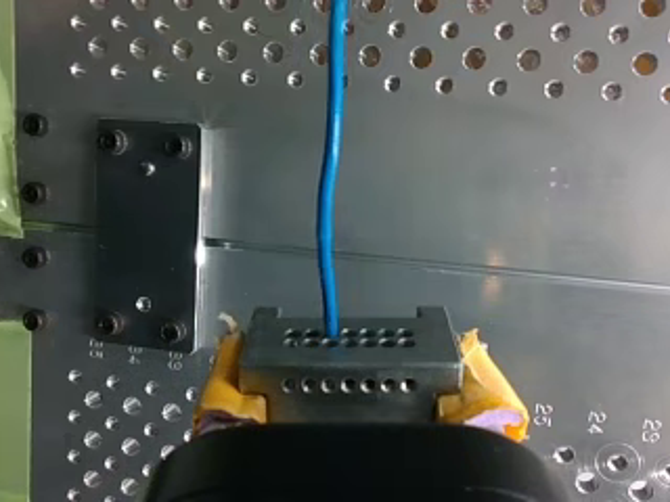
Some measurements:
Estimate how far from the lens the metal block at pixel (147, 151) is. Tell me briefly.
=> The range from the camera to the metal block at pixel (147, 151) is 27.0 cm.
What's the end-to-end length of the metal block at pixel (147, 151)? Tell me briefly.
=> The longest measurement of the metal block at pixel (147, 151) is around 9.7 cm.
